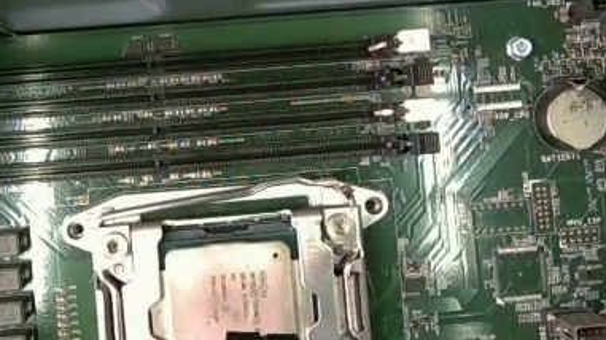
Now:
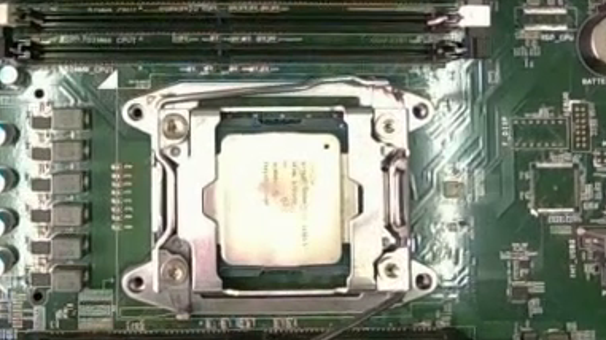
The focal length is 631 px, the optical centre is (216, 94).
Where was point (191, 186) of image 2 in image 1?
[137, 306]
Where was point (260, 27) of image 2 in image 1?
[198, 132]
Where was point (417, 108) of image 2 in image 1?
[370, 203]
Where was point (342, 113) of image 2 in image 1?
[290, 217]
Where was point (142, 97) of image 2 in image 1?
[81, 214]
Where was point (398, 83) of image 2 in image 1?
[348, 178]
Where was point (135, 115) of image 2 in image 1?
[76, 232]
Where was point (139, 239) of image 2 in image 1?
out of view
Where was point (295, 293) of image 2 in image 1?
out of view
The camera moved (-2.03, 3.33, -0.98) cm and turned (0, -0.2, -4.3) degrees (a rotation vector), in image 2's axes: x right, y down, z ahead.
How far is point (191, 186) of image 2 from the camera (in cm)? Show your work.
In image 1: (137, 306)
Lens distortion: small
Corrected for the turn = (137, 306) rotated by (0, 0.2, 4.3) degrees = (124, 299)
Disparity in y = 299 - 186 = 113 px
Pixels from centre = 299 - 94 = 205 px
Depth = (focal length * move down - pixels from centre * move ahead) / disparity = (631 * 3.33 - 205 * (-0.98)) / 113 = (2101.23 - (-200.9)) / 113 = 2302.13 / 113 = 20.4 cm
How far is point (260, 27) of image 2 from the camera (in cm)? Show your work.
In image 1: (198, 132)
Lens distortion: small
Corrected for the turn = (198, 132) rotated by (0, 0.2, 4.3) degrees = (197, 131)
Disparity in y = 131 - 27 = 104 px
Pixels from centre = 131 - 94 = 37 px
Depth = (focal length * move down - pixels from centre * move ahead) / disparity = (631 * 3.33 - 37 * (-0.98)) / 104 = (2101.23 - (-36.26)) / 104 = 2137.49 / 104 = 20.6 cm
